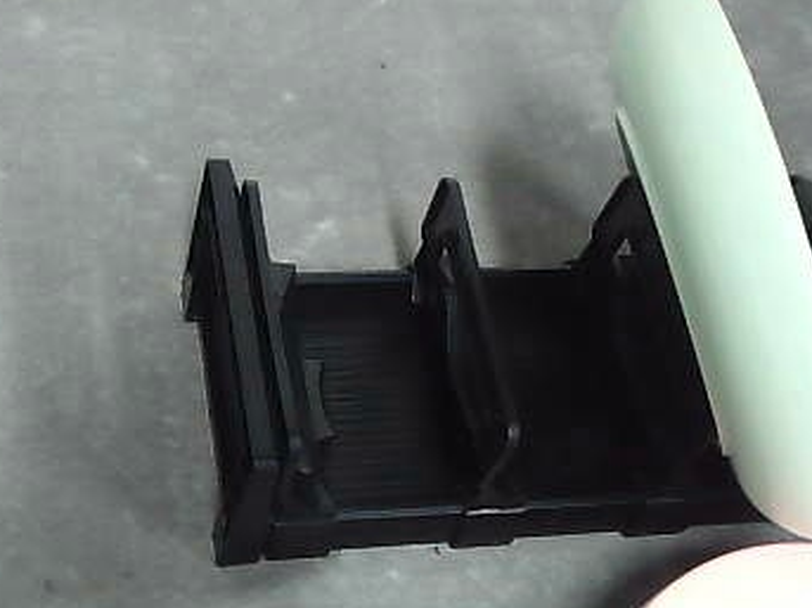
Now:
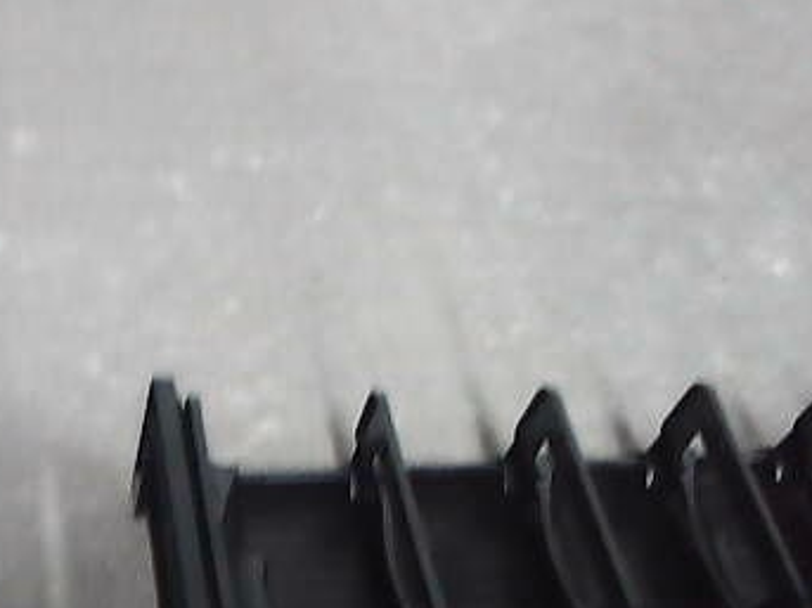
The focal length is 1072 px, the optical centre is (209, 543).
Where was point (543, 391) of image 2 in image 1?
[626, 182]
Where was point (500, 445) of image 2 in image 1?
[576, 244]
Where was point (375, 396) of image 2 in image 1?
[446, 182]
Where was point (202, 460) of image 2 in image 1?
[260, 250]
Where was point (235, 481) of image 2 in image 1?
[292, 281]
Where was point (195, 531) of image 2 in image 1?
[253, 319]
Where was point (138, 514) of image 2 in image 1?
[189, 316]
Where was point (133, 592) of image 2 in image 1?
[184, 396]
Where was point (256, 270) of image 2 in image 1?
[316, 59]
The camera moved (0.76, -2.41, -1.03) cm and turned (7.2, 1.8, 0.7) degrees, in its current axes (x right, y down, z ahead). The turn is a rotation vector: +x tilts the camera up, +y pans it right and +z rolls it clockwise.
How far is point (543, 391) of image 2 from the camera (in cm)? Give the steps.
In image 1: (626, 182)
Lens distortion: small
With the camera's turn undone = (626, 182) rotated by (-7.2, -1.8, -0.7) degrees = (571, 325)
Disparity in y = 325 - 391 = -66 px
Pixels from centre = 325 - 543 = -218 px
Depth = (focal length · move down - pixels from centre · move ahead) / disparity = (1072 · (-2.41) - (-218) · (-1.03)) / (-66) = (-2583.52 - 224.54) / (-66) = -2808.06 / (-66) = 42.5 cm
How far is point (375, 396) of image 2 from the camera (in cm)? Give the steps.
In image 1: (446, 182)
Lens distortion: small
With the camera's turn undone = (446, 182) rotated by (-7.2, -1.8, -0.7) degrees = (400, 326)
Disparity in y = 326 - 396 = -70 px
Pixels from centre = 326 - 543 = -217 px
Depth = (focal length · move down - pixels from centre · move ahead) / disparity = (1072 · (-2.41) - (-217) · (-1.03)) / (-70) = (-2583.52 - 223.51) / (-70) = -2807.03 / (-70) = 40.1 cm
